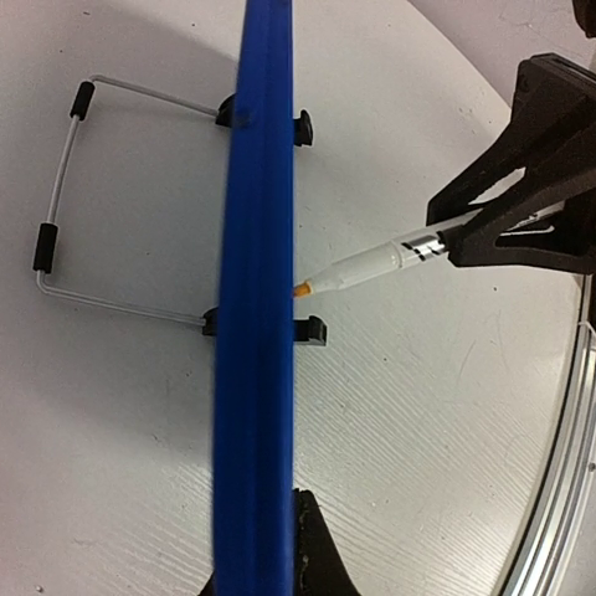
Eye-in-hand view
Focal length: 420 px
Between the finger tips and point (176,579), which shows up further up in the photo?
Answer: the finger tips
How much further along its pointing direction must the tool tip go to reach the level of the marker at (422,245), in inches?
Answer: about 2.3 inches
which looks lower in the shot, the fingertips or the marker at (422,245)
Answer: the fingertips
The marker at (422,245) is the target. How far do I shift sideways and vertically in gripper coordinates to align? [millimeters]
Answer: right by 43 millimeters, then up by 45 millimeters
